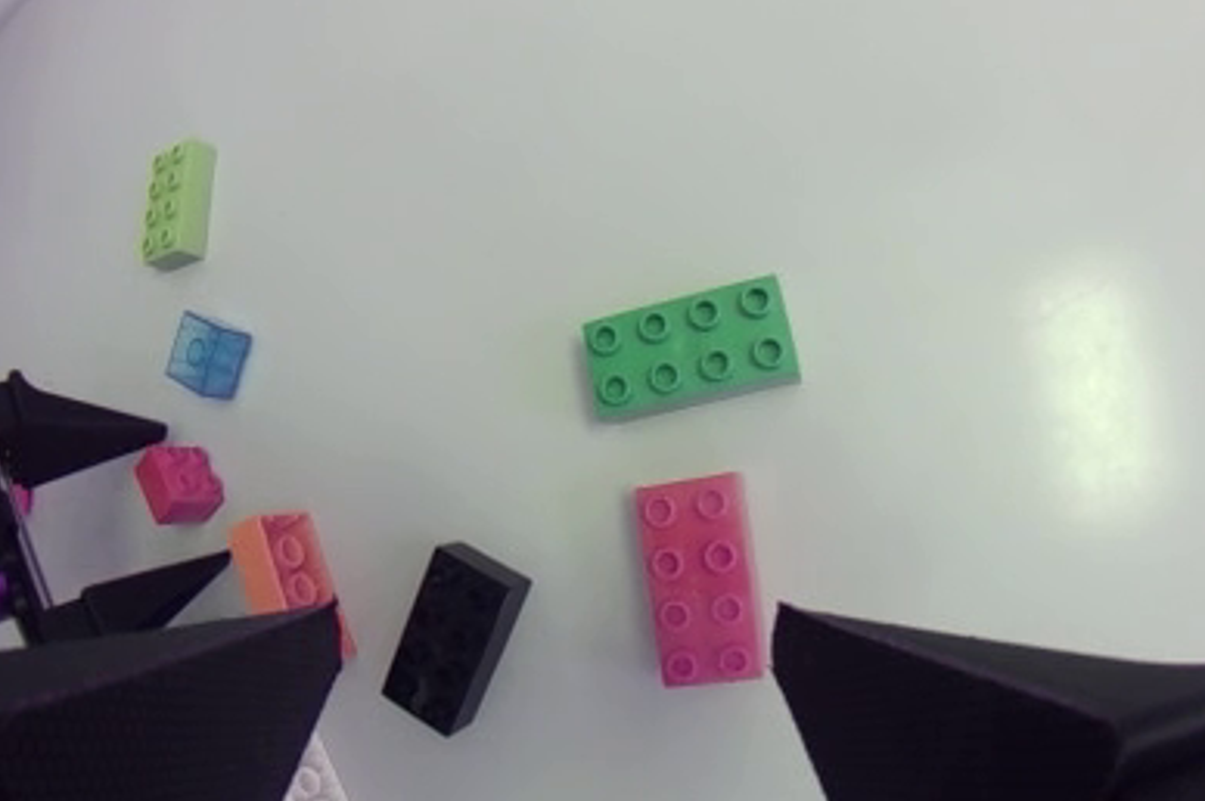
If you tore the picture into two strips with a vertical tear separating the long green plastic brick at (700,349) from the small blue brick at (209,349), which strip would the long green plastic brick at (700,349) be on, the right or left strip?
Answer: right
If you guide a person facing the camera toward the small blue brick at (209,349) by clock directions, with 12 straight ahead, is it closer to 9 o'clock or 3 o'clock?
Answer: 3 o'clock
